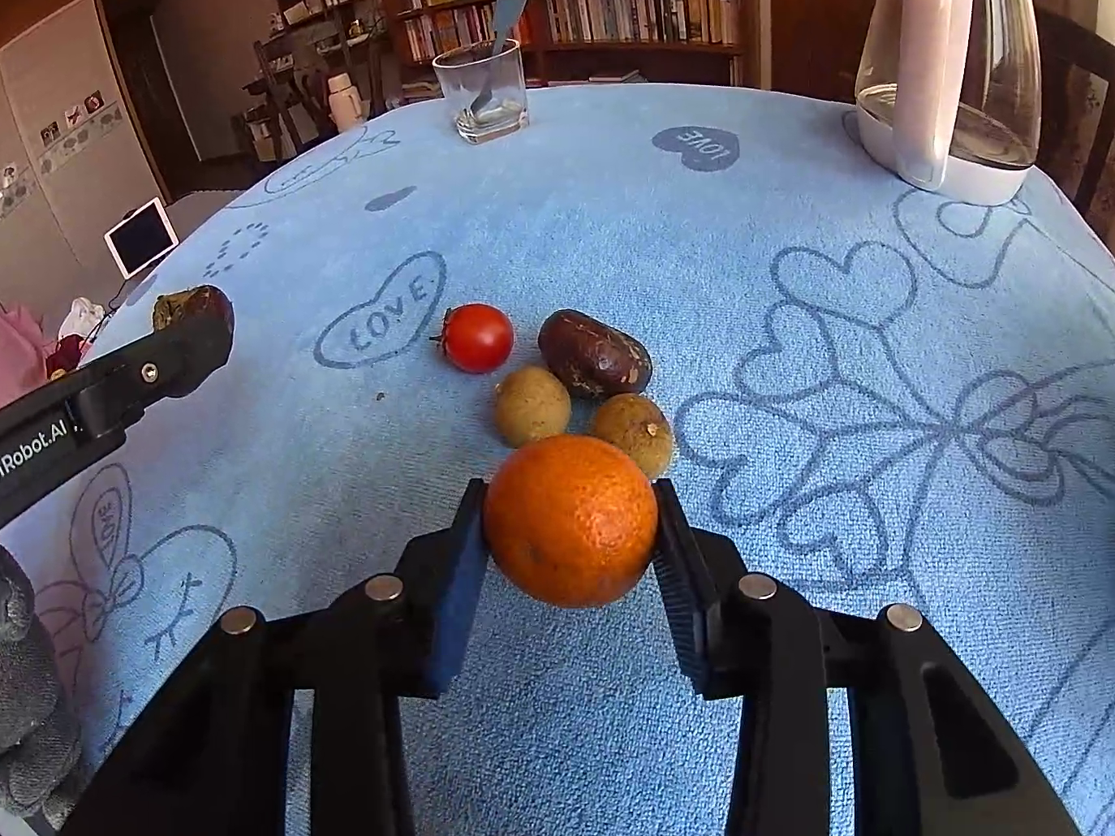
Estimate the true distance between the spoon seen at (510, 15) and the dark oval fruit seen at (595, 354). Report lengths in m.
I get 0.280 m.

Jaw opening for the red tomato? Report lengths in m.
Around 0.028 m across.

What's the minimum gripper opening that fits around the dark oval fruit? Report lengths in m.
About 0.026 m.

The spoon and the red tomato: which one is nearer to the camera?
The red tomato sits closer.

Say the depth of the dark oval fruit. Report lengths in m.
I'd estimate 0.158 m.

how long is the dark oval fruit actually, not in the image
Report lengths in m.
Around 0.040 m long.

Q: distance between the red tomato seen at (479, 337) and the blue towel cloth seen at (652, 226)? Report lengths in m.
I'd say 0.116 m.

